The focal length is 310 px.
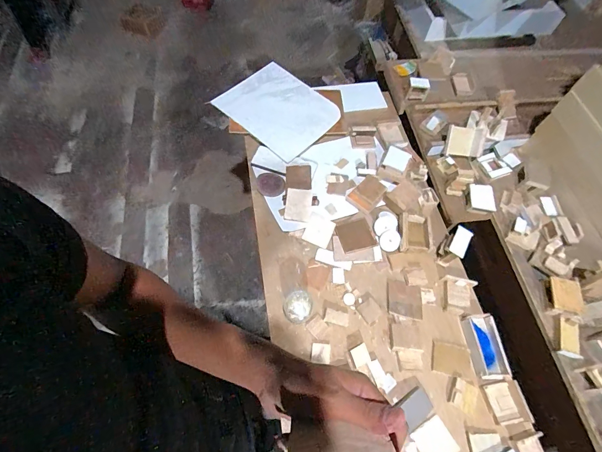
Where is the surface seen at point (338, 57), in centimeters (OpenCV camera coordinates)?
(24.4, -108.3, 201.2)

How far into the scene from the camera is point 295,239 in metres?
0.829

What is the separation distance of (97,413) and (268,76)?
39.56 inches

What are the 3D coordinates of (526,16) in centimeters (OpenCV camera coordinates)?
(78.6, -72.8, 109.0)

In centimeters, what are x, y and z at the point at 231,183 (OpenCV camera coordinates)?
(-41.8, -25.6, 186.7)

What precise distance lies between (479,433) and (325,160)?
74.7 centimetres

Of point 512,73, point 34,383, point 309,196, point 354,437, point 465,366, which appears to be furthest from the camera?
point 512,73

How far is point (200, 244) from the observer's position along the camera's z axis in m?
1.606

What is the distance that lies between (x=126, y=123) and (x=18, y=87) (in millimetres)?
577

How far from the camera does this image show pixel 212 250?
1.615 metres

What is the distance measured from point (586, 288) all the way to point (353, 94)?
83.3cm

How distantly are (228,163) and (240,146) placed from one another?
0.131 m

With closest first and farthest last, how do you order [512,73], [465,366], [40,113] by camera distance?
[465,366]
[512,73]
[40,113]

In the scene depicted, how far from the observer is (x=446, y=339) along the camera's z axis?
72.8cm

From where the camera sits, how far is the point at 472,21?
3.442 ft

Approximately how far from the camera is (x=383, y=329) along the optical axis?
2.438 feet

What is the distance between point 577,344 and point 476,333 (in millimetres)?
214

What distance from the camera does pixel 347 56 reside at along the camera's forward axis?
1.958 meters

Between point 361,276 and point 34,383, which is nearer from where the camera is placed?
point 34,383

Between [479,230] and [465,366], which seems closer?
[465,366]

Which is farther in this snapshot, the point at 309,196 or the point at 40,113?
the point at 40,113

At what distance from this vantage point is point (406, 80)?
3.457 feet

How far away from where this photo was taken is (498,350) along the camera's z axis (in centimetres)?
70.5
